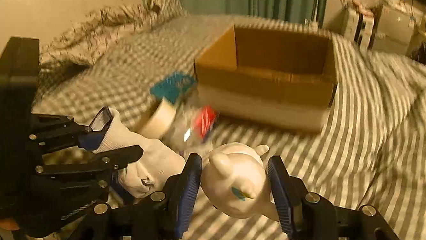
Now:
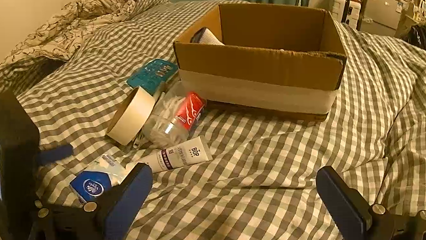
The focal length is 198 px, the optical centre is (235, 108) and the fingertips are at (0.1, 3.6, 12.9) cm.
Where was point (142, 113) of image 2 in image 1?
[165, 121]
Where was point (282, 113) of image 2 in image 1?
[282, 126]
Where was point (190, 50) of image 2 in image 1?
[208, 71]
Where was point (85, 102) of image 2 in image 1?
[113, 107]
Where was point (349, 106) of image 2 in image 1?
[344, 123]
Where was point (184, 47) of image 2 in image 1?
[203, 68]
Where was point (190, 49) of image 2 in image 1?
[208, 70]
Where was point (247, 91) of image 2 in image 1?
[253, 107]
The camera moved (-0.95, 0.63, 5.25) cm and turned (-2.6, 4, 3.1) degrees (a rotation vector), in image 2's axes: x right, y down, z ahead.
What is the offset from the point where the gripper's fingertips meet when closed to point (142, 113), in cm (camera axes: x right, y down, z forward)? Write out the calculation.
Same point in image 1: (165, 121)
Lens distortion: small
Corrected for the turn = (165, 121) rotated by (2.6, -4, -3.1) degrees = (150, 116)
Parallax in x = 150 − 142 = 8 px, too small to triangulate
Estimated depth ≈ 23.2 cm
Right of the camera ≈ -11.8 cm
Down from the camera ≈ 0.6 cm
From the fingertips = (right, down, depth) − fingertips = (-11.8, 0.6, 23.2) − (0.1, 3.6, 12.9) = (-11.9, -3.0, 10.3) cm
Between the fingers? no
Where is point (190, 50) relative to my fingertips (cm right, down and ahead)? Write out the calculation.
Same point in image 1: (208, 71)
Lens distortion: too large to triangulate
Estimated depth ≈ 23.4 cm
Right of the camera ≈ -5.5 cm
Down from the camera ≈ -7.2 cm
From the fingertips = (right, down, depth) − fingertips = (-5.5, -7.2, 23.4) − (0.1, 3.6, 12.9) = (-5.6, -10.8, 10.5) cm
Between the fingers? no
